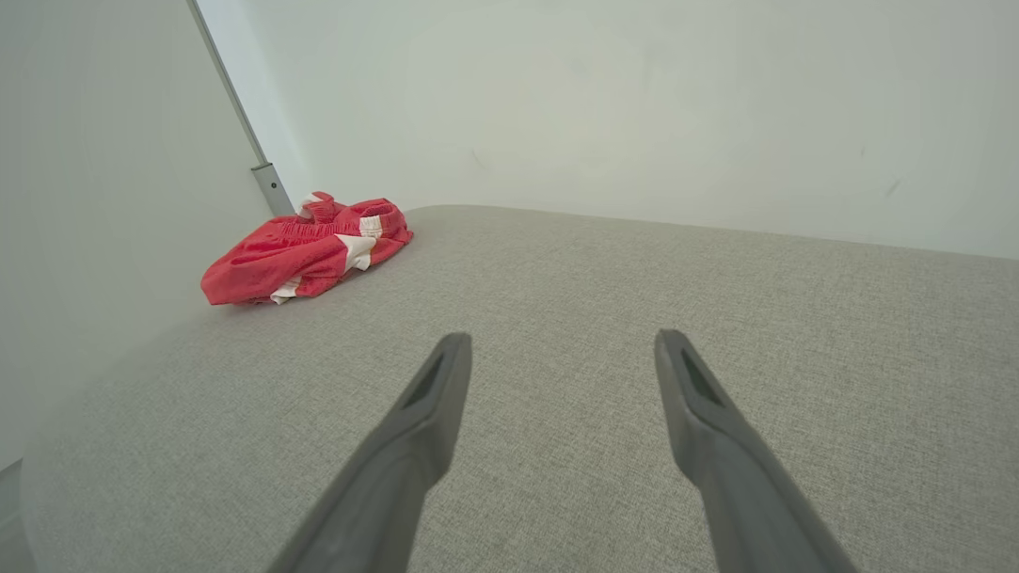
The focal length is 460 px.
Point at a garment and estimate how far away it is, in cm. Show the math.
Pixel: (302, 250)
Endpoints: (208, 300), (393, 203)
Size in the image = sqrt((393 - 208)^2 + (300 - 203)^2) = 209 px
True size ≈ 18.9 cm
Distance = focal length * true size / size in the image = 460 * 18.9 / 209 = 41.6 cm
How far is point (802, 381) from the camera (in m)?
0.222
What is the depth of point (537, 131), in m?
0.654
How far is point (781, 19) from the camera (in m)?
0.440
